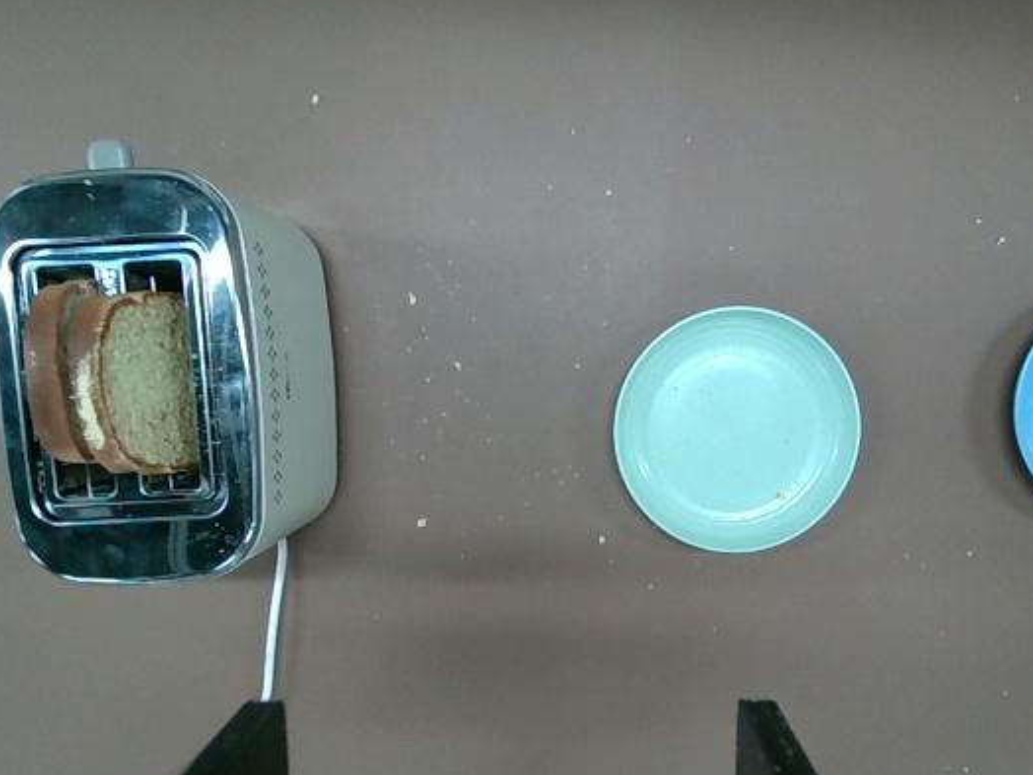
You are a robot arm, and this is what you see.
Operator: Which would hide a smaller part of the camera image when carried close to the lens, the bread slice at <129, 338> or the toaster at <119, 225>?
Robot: The bread slice
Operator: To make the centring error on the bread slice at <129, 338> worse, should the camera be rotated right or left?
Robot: Right
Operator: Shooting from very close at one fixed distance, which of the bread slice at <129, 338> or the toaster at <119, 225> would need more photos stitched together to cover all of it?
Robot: The toaster
